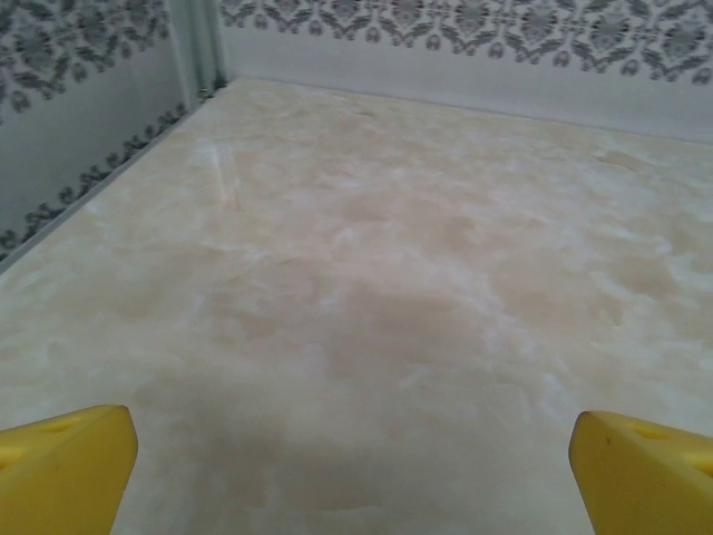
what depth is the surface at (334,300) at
Roughly 23.3 cm
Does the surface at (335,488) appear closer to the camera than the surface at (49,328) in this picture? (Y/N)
Y
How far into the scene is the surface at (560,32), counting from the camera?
Roughly 38.8 cm
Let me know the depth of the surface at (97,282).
Roughly 23.6 cm
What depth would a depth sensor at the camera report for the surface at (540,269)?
Roughly 25.6 cm
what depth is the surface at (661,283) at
Roughly 25.1 cm
